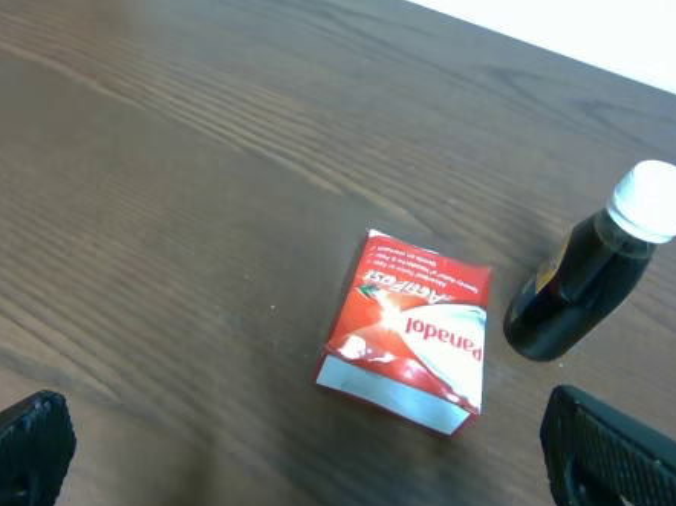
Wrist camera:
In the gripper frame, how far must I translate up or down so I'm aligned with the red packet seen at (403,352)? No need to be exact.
Down by 7 centimeters.
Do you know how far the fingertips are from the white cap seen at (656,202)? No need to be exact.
18 centimeters.
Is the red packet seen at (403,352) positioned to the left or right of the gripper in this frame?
Right.
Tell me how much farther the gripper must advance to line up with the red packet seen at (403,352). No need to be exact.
11 centimeters.
